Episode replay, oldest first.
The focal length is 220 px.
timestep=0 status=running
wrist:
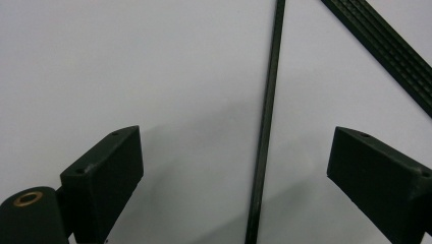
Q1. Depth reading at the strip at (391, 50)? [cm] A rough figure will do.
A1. 14 centimeters

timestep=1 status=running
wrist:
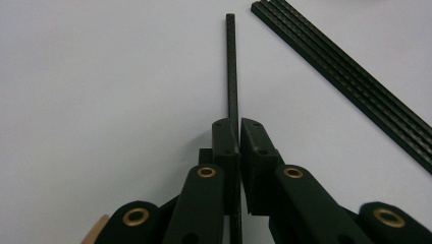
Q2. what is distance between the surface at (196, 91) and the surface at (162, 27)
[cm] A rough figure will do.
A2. 6 centimeters

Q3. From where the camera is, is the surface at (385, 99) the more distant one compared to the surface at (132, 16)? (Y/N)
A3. N

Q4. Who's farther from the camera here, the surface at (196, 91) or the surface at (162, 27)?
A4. the surface at (162, 27)

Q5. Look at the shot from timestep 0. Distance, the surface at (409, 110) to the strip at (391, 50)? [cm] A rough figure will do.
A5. 4 centimeters

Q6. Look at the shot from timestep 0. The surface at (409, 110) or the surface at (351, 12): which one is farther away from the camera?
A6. the surface at (351, 12)

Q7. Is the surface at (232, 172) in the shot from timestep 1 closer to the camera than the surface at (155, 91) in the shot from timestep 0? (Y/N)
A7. Y

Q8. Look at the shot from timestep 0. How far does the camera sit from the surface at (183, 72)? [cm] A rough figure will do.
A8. 13 centimeters

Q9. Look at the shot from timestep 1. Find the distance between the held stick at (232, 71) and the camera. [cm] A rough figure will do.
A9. 13 centimeters

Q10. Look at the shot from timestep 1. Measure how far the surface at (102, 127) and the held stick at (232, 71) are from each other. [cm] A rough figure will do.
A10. 8 centimeters

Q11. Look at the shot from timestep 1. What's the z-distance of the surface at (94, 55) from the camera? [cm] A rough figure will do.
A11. 14 centimeters

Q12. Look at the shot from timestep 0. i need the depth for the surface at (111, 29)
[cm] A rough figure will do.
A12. 15 centimeters

